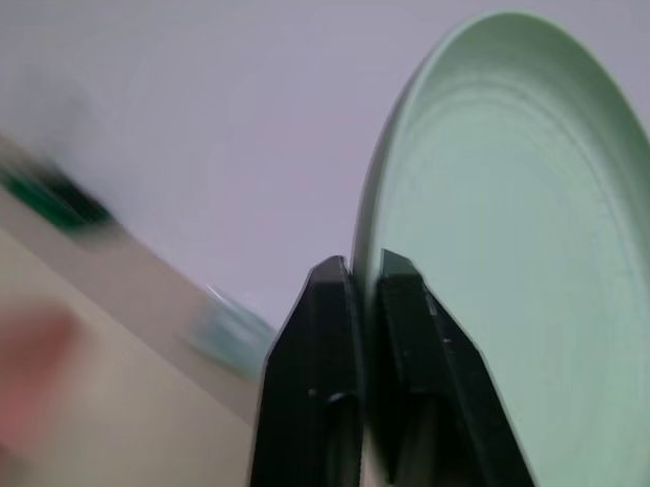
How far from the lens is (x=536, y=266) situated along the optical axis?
0.501 feet

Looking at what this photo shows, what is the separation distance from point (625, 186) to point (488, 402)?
0.174 m

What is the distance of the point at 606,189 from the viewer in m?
0.183

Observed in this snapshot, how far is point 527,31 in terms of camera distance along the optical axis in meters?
0.137

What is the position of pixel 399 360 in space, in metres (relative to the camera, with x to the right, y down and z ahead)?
(0.011, 0.018, 0.063)

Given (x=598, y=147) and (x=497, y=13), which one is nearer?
(x=497, y=13)

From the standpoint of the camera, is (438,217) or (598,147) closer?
(438,217)

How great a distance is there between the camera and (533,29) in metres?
0.137

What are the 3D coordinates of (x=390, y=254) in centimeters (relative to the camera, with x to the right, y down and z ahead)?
(1.3, 0.2, 8.1)

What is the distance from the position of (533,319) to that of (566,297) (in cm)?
2.4

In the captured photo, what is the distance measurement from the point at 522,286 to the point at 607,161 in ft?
0.273

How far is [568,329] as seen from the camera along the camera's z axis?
0.158m

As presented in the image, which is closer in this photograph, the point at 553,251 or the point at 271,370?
the point at 271,370

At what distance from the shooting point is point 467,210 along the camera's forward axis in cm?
13.5

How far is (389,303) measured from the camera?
71 mm

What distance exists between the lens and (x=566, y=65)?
0.156 m

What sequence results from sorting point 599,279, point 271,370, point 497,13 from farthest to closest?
point 599,279 → point 497,13 → point 271,370

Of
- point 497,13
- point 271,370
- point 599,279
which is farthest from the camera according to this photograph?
point 599,279

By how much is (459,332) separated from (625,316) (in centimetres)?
15.7

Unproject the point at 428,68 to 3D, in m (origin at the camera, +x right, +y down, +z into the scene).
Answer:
(0.026, -0.045, 0.105)

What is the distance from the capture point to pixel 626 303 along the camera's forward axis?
0.595 ft

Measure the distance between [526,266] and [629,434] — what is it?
82 mm

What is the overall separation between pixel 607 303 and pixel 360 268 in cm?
14.8
